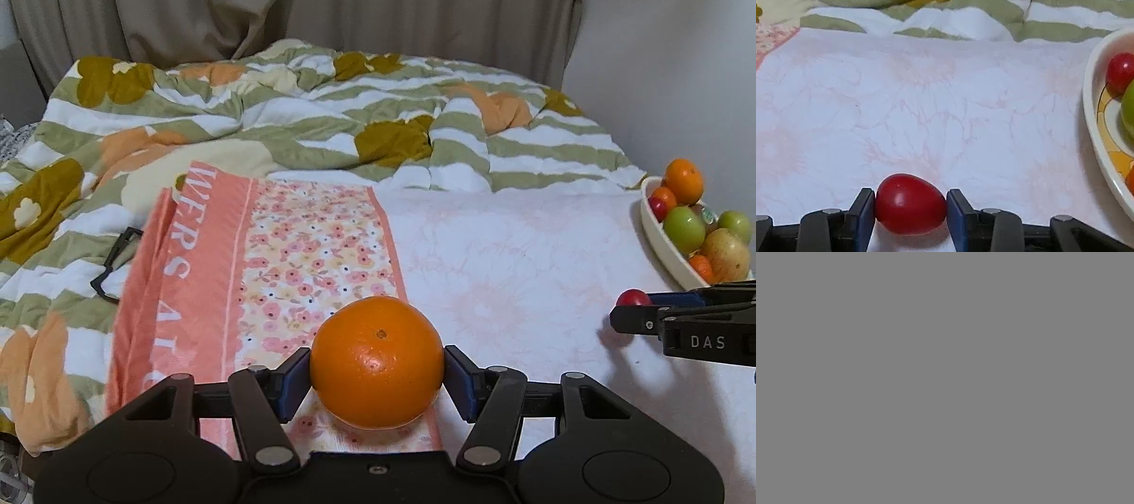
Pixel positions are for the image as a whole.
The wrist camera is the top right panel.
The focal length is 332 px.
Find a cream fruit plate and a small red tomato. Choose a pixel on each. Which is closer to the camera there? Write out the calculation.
Cream fruit plate: pixel (1092, 94), depth ≈ 18.7 cm
Small red tomato: pixel (911, 204), depth ≈ 13.5 cm
Depths: 13.5 < 18.7
Closer: small red tomato
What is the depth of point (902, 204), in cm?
13.5
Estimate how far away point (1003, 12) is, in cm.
52.4
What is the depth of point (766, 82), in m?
0.258
